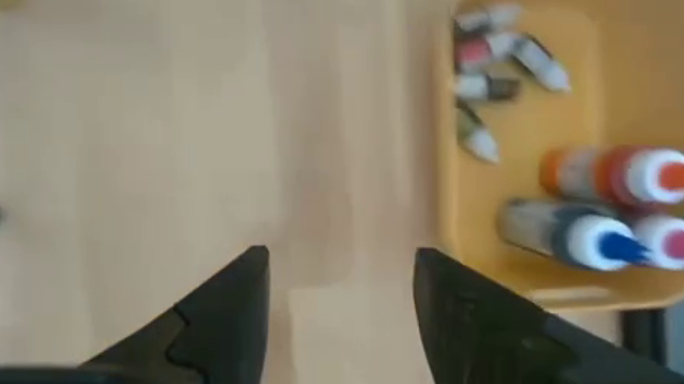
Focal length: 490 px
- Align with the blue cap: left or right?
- Right
